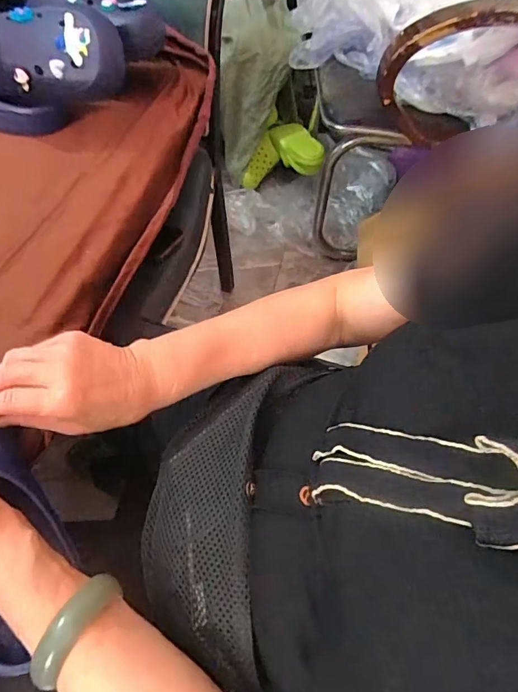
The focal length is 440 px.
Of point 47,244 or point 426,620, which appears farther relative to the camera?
point 47,244

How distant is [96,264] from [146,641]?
362mm

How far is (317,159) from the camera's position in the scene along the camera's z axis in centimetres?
135.4

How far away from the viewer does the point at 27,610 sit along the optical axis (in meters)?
0.264

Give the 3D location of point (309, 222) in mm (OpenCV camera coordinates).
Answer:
(158, -383, 1379)

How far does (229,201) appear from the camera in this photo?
4.814 ft

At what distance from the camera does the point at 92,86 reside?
0.545 m

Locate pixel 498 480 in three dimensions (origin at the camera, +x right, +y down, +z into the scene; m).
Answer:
(0.107, 0.060, 0.199)

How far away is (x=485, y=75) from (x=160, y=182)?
688 millimetres

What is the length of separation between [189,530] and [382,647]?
0.158m

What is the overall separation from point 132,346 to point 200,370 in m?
0.059

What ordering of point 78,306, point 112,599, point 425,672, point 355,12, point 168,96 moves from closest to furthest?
point 425,672, point 112,599, point 78,306, point 168,96, point 355,12

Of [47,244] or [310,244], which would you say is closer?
[47,244]

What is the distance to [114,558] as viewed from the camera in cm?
47.9

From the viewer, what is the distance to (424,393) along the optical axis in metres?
0.244

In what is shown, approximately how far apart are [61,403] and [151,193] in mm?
361

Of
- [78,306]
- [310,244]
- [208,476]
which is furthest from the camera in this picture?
[310,244]

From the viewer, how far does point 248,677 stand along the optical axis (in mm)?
283

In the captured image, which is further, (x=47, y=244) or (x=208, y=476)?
(x=47, y=244)

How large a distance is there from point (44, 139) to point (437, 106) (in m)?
0.788

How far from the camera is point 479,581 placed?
179 mm

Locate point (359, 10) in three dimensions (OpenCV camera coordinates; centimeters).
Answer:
(20.5, -68.2, 90.2)

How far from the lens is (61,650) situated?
10.27 inches
